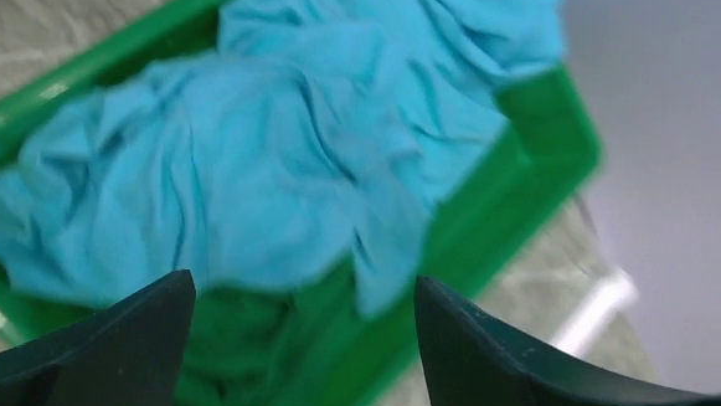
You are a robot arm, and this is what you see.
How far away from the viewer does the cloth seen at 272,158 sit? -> Approximately 243 mm.
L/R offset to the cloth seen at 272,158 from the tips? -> Approximately 20 mm to the left.
